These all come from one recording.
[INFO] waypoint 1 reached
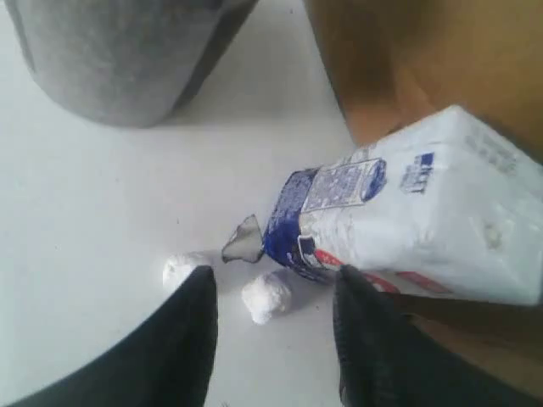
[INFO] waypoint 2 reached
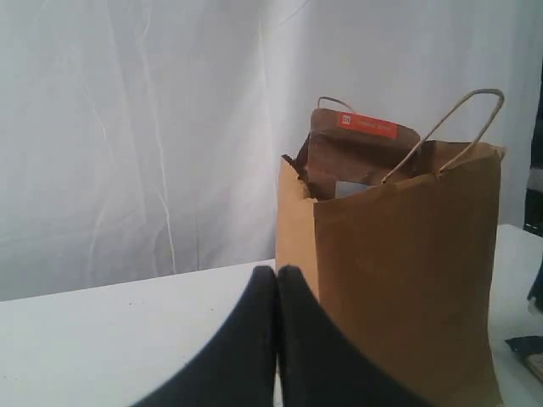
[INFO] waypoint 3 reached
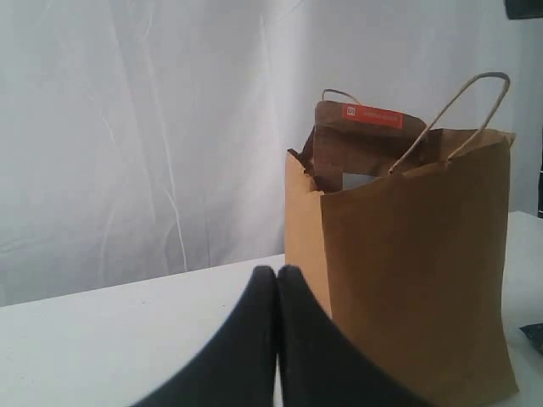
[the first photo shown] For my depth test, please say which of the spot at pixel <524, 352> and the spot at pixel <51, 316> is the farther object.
The spot at pixel <51, 316>

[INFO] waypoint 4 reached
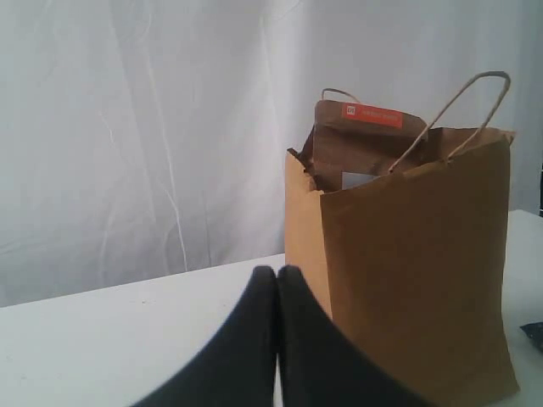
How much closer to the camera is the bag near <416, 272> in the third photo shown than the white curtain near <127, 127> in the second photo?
41.5 cm

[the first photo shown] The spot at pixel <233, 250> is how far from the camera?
18.9 cm

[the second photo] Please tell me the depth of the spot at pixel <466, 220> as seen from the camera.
30.3 cm

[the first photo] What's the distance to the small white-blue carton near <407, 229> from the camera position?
11.0 cm

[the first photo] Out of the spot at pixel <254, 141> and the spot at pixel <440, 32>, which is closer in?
The spot at pixel <440, 32>

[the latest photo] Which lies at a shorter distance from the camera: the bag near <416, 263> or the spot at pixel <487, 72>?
The bag near <416, 263>

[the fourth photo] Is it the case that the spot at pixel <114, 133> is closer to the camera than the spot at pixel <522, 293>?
No

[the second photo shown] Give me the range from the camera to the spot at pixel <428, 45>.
82.2 cm

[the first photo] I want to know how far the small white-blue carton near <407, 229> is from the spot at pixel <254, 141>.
11.0 cm

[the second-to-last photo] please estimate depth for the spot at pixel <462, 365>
36.0 cm

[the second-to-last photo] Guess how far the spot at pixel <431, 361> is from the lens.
33.8 cm

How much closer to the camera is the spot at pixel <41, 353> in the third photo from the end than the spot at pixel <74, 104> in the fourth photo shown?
15.3 cm

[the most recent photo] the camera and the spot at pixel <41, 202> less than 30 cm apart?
No

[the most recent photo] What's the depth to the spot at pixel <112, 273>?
77.2 cm

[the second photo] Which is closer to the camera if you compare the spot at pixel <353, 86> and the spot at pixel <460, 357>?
The spot at pixel <460, 357>

